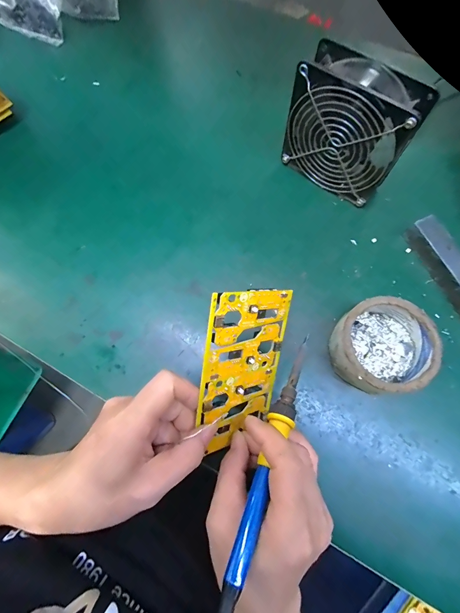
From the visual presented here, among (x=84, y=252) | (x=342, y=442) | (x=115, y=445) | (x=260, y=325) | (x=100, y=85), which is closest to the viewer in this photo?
(x=115, y=445)

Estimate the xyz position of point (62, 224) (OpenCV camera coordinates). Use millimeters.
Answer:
(-202, -99, 352)

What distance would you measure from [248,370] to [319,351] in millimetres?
99

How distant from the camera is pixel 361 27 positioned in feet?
4.537

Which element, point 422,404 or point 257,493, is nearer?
point 257,493

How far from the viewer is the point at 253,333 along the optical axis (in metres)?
0.234

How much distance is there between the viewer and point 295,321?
0.315m

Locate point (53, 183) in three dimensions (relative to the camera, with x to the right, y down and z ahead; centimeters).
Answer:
(-22.2, -15.5, 36.7)

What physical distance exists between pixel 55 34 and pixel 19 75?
8.4 centimetres

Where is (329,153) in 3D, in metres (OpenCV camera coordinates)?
(0.106, -0.163, 0.312)

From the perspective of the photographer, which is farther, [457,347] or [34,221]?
[34,221]

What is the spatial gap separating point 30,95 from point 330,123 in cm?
42.7

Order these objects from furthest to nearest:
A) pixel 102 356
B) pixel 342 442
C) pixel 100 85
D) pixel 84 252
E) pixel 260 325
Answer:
1. pixel 100 85
2. pixel 84 252
3. pixel 102 356
4. pixel 342 442
5. pixel 260 325

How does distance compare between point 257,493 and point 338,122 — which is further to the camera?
point 338,122

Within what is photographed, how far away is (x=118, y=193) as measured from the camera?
36.1 centimetres

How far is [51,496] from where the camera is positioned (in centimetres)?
20.0

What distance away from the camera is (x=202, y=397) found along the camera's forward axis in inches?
8.74

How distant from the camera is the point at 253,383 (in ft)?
0.826

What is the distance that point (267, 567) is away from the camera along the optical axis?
7.16 inches

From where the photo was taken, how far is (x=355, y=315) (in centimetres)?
26.9

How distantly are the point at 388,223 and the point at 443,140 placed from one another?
0.470 feet

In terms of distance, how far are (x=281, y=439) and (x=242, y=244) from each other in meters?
0.215

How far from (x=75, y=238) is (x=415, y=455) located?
42.5cm
